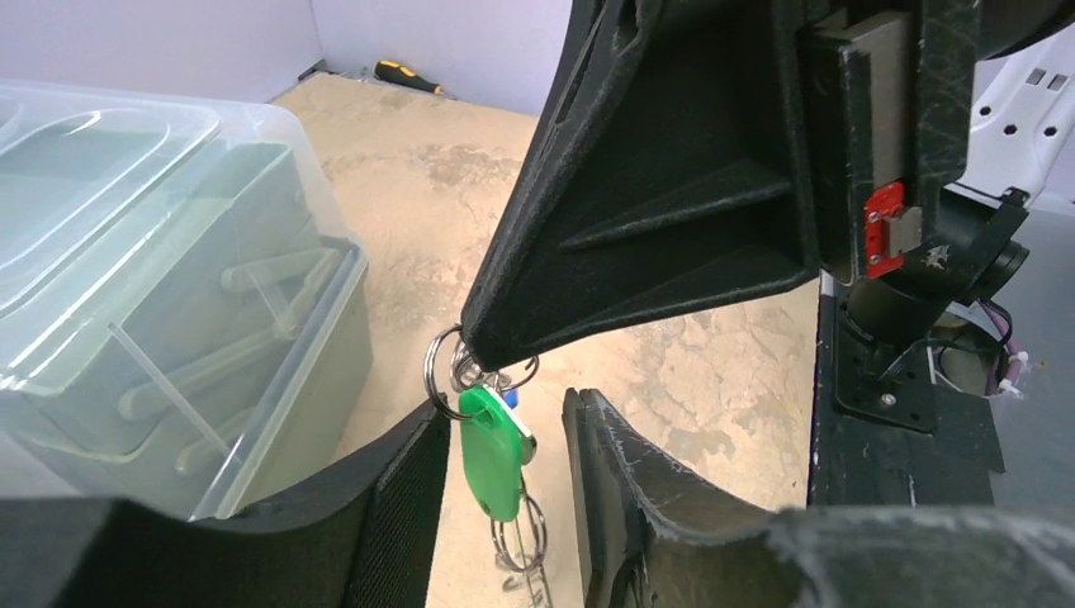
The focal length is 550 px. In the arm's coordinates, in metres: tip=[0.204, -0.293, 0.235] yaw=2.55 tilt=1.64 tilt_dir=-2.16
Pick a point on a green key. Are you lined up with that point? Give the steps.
Green key: pixel (491, 433)
Going straight down, the gripper lands at: (516, 397)
Gap right in the image ~ -0.006 m
Gap up in the image ~ -0.011 m
Image right, in the arm's axes = (cos(yaw), sin(yaw)) = (cos(2.55), sin(2.55)) = (-0.830, 0.558)
Image up, in the arm's axes = (-sin(yaw), cos(yaw)) = (-0.558, -0.830)
Move = gap right * image right + gap up * image up = -0.006 * (-0.830, 0.558) + (-0.011) * (-0.558, -0.830) = (0.011, 0.006) m
Goal = tip + move = (0.204, -0.293) + (0.011, 0.006) = (0.215, -0.287) m
Distance to move = sqrt(0.011**2 + 0.006**2) = 0.013 m
Lined up (within 0.02 m)? 0.013 < 0.02, so yes
